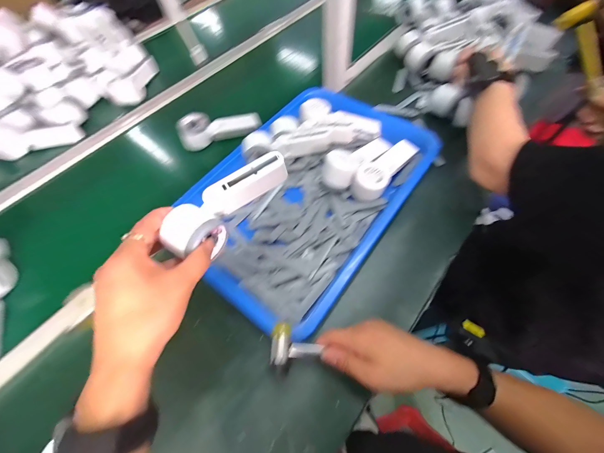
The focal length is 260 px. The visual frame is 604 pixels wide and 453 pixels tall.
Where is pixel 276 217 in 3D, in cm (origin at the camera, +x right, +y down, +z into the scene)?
(-4.7, -1.6, 46.4)

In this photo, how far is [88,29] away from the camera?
734 millimetres

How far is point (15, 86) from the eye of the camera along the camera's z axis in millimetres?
635

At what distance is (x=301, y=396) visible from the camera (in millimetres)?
351

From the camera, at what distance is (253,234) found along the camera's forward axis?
0.453m

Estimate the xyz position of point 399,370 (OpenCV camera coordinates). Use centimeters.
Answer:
(11.0, 16.2, 28.9)

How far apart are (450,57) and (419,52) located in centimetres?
8.1

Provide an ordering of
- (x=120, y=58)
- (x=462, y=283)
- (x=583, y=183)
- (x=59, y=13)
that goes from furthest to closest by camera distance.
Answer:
1. (x=59, y=13)
2. (x=120, y=58)
3. (x=462, y=283)
4. (x=583, y=183)

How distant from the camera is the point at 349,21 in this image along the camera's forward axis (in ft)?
1.748

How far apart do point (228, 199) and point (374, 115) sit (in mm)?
402

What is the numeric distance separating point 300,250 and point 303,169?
17.6 cm

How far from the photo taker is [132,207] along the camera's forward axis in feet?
1.908

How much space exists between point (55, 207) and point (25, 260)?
0.106 m

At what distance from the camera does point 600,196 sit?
10.74 inches

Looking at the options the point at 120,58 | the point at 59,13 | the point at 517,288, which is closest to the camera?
the point at 517,288

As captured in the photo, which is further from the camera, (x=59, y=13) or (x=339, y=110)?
(x=59, y=13)

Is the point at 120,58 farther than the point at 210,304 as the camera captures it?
Yes

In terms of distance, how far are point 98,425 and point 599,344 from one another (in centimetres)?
62.6

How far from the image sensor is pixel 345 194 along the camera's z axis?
18.60 inches

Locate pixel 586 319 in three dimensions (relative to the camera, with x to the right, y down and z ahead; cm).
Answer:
(42.4, 13.9, 38.5)

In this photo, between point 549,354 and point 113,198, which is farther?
point 113,198

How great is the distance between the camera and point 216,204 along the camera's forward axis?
0.299 m

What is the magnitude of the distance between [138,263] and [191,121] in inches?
17.48
